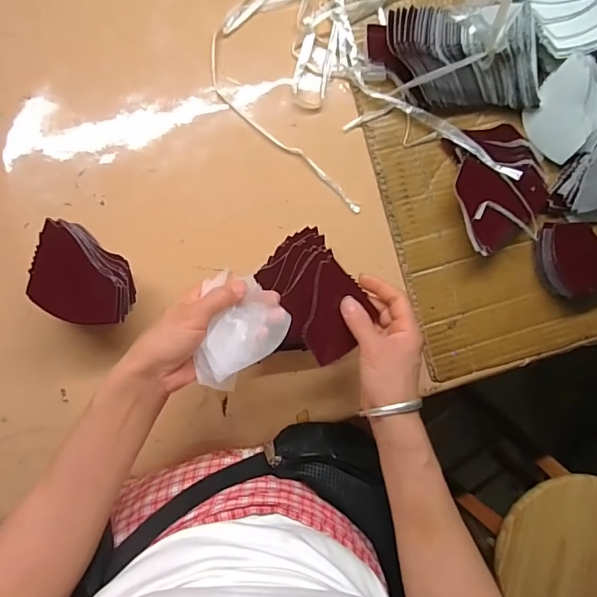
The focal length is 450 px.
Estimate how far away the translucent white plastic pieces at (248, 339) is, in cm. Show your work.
Edge pixels: (226, 271), (226, 391)
Actual size ~ 10.3 cm
Apparent size = 391 - 271 = 120 px
Distance = focal length * actual size / apparent size = 450 * 10.3 / 120 = 38.6 cm
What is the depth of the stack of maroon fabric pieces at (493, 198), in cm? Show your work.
Edge pixels: (466, 130), (501, 249)
Actual size ~ 14.3 cm
Apparent size = sqrt((501 - 466)**2 + (249 - 130)**2) = 124 px
Distance = focal length * actual size / apparent size = 450 * 14.3 / 124 = 51.9 cm
